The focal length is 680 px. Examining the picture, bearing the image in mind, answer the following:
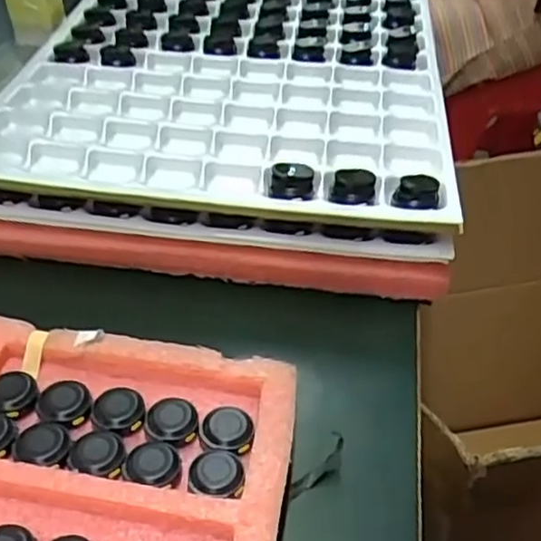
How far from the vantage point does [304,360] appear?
46.0cm

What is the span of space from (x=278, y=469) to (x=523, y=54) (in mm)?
1150

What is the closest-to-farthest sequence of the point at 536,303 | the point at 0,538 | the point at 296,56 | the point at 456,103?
the point at 0,538 → the point at 296,56 → the point at 536,303 → the point at 456,103

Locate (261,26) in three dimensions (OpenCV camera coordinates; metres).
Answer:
(-0.009, -0.221, 0.645)

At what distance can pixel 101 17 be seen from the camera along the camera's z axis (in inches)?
26.30

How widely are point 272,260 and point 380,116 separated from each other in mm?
155

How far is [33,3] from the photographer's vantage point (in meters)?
0.67

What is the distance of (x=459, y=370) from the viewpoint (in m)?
1.07

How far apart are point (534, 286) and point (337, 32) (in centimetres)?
51.8

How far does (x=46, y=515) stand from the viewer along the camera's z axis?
333 millimetres

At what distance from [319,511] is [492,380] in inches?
32.28

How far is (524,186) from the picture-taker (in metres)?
0.85

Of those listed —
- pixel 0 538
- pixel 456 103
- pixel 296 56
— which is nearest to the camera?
pixel 0 538

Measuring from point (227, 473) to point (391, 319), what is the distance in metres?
0.19

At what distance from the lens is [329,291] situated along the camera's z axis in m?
0.49

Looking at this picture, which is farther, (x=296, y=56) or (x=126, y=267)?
(x=296, y=56)

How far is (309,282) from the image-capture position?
0.48 m

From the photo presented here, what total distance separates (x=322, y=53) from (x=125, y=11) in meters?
0.21

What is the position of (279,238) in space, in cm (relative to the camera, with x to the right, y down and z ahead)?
(0.6, -2.1, 46.8)

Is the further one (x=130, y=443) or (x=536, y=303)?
(x=536, y=303)

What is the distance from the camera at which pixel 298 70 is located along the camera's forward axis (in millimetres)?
609

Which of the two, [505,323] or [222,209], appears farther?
[505,323]

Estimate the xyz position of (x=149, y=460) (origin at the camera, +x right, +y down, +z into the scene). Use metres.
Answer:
(-0.064, 0.100, 0.346)
